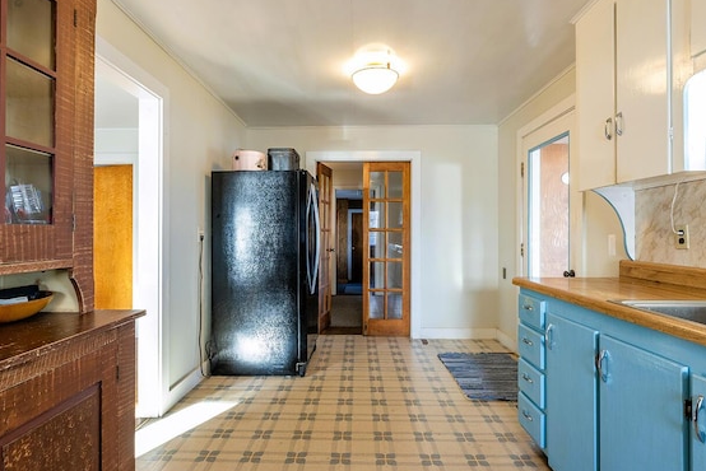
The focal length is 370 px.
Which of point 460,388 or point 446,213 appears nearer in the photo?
point 460,388

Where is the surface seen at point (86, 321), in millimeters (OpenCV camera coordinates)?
(-831, 267, 1132)

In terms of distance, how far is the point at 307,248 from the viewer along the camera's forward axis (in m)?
3.07

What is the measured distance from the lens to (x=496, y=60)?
2571mm

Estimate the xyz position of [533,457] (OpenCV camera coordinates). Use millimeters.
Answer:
(959, 1184, 1984)

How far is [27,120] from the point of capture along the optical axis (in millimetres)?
1052

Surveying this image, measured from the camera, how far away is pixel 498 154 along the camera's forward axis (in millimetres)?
4083

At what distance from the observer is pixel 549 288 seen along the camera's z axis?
5.69ft

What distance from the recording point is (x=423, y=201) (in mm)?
4151

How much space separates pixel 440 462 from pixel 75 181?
2066 millimetres

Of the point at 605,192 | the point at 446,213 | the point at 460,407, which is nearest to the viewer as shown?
the point at 605,192

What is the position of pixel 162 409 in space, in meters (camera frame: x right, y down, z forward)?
(-1.24, 1.13, 2.38)

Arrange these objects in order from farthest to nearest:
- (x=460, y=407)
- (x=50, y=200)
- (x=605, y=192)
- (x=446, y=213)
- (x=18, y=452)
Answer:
(x=446, y=213), (x=460, y=407), (x=605, y=192), (x=50, y=200), (x=18, y=452)

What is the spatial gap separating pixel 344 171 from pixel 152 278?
4725 mm

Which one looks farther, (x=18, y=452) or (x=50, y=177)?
(x=50, y=177)

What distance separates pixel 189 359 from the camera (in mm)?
2751

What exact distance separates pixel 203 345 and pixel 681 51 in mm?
3324

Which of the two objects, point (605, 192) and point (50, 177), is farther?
point (605, 192)

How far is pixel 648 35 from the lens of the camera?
5.08 ft

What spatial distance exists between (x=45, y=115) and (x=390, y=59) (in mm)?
2033

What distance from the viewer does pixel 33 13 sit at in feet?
3.50

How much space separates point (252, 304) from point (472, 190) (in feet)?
8.71

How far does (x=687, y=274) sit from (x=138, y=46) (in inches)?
119
